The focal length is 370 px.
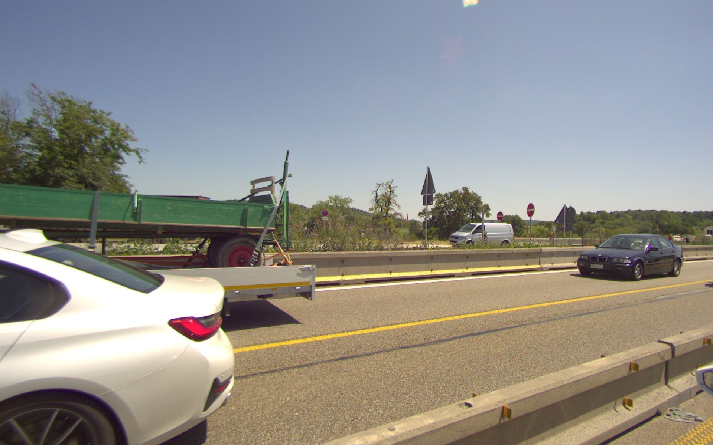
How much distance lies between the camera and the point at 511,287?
9.07 metres

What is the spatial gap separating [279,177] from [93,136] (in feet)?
131

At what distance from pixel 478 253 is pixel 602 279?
3.51 m

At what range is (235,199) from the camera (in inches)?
212

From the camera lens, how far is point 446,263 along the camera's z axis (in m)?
11.3

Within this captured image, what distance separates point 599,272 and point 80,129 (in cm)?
4301

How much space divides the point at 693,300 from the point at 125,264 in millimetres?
10323

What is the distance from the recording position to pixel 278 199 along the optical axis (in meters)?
6.26

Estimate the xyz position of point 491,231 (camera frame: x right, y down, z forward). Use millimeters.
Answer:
(9694, 484, 26875)

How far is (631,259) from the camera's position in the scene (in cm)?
1145

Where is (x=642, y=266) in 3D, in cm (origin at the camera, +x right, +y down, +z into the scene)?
(913, 127, 1179)

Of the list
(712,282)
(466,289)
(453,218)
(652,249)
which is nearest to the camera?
(466,289)

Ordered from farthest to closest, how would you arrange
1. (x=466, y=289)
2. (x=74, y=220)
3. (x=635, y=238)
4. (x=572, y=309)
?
(x=635, y=238)
(x=466, y=289)
(x=572, y=309)
(x=74, y=220)

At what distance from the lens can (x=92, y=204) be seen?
450cm

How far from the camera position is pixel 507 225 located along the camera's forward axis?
2754cm

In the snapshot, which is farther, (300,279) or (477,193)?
(477,193)

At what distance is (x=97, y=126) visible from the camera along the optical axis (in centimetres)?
3621

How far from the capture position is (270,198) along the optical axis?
6.71 m

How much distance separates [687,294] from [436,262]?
585 centimetres

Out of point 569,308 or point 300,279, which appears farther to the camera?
point 569,308

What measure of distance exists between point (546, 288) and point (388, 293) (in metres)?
4.12

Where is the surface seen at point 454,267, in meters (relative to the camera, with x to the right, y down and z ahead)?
(2.99, 1.28, 11.47)

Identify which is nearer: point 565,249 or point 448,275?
point 448,275
